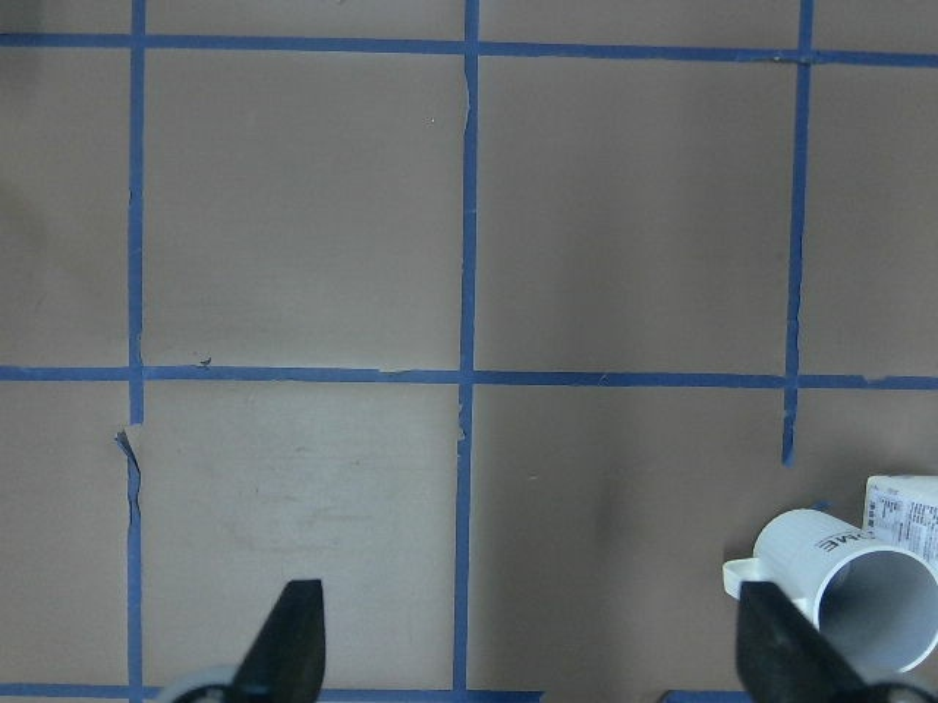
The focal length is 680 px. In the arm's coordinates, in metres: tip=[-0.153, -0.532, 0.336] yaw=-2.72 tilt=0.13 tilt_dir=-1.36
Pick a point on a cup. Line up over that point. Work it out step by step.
Cup: at (868, 592)
Going straight down, the gripper lands at: (482, 439)
Error right in the picture ~ 0.264 m
Error up in the picture ~ -0.108 m
Picture right, in the arm's axes = (cos(yaw), sin(yaw)) = (cos(-2.72), sin(-2.72)) = (-0.912, -0.409)
Picture up, in the arm's axes = (-sin(yaw), cos(yaw)) = (0.409, -0.912)
Move = error right * picture right + error up * picture up = 0.264 * (-0.912, -0.409) + (-0.108) * (0.409, -0.912) = (-0.285, -0.009) m
New position = tip + move = (-0.153, -0.532) + (-0.285, -0.009) = (-0.438, -0.541) m
Distance to move = sqrt((-0.285)**2 + (-0.009)**2) = 0.285 m
Lined up to begin with (within 0.02 m)? 0.285 >= 0.02, so no
